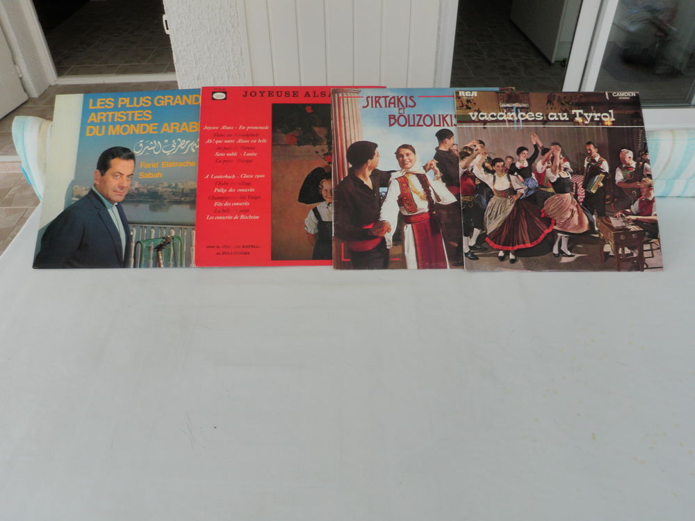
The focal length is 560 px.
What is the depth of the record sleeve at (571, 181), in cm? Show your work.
Endpoints: (460, 181), (653, 181)
Real size ≈ 31.5 cm
Size in the image = 653 - 460 = 193 px
Depth = focal length · real size / size in the image = 560 · 31.5 / 193 = 91.4 cm
